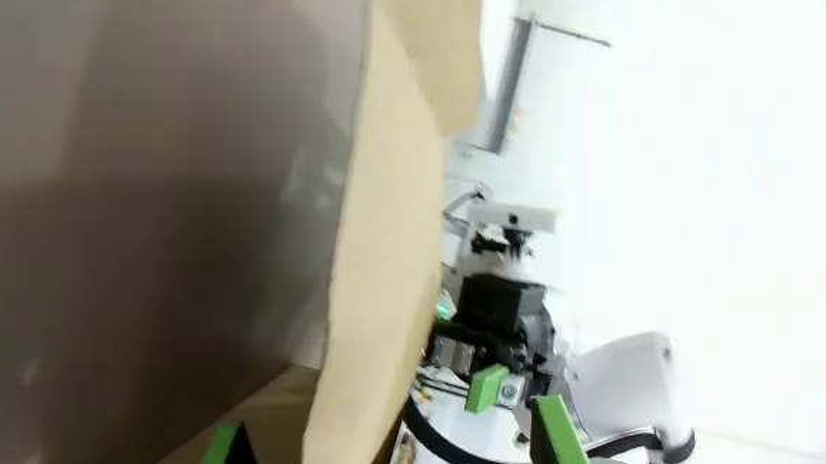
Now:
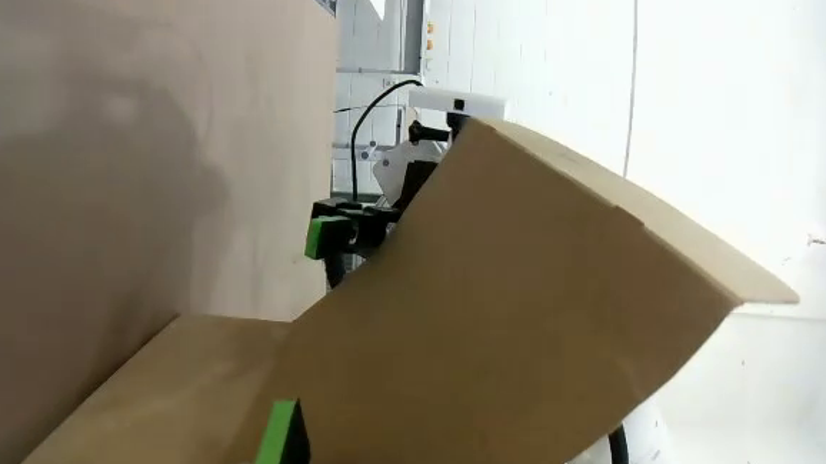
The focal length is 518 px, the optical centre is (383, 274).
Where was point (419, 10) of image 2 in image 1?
[511, 90]
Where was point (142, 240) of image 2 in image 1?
[287, 293]
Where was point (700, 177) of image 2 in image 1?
[749, 306]
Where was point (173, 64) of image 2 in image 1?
[349, 129]
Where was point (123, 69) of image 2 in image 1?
[315, 127]
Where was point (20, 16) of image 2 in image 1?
[255, 55]
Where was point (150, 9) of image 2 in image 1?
[347, 72]
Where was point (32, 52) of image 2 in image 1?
[256, 94]
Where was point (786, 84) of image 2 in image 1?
out of view
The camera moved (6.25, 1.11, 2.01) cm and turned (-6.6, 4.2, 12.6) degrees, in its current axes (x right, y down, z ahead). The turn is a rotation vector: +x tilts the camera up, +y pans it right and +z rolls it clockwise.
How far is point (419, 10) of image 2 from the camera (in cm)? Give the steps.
In image 1: (511, 90)
Lens distortion: too large to triangulate
Depth ≈ 271.3 cm
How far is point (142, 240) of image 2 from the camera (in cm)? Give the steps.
In image 1: (287, 293)
Lens distortion: too large to triangulate
Depth ≈ 28.3 cm
